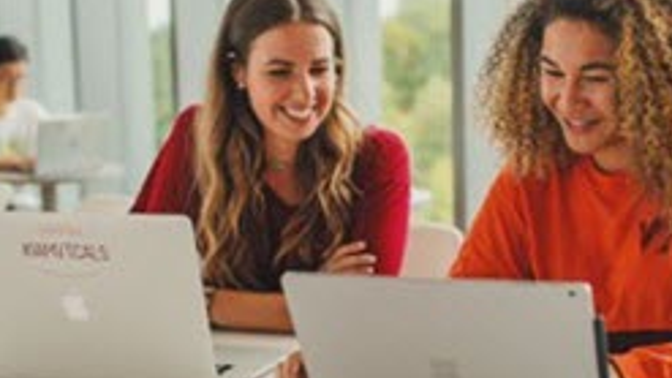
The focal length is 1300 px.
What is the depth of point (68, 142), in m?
5.285
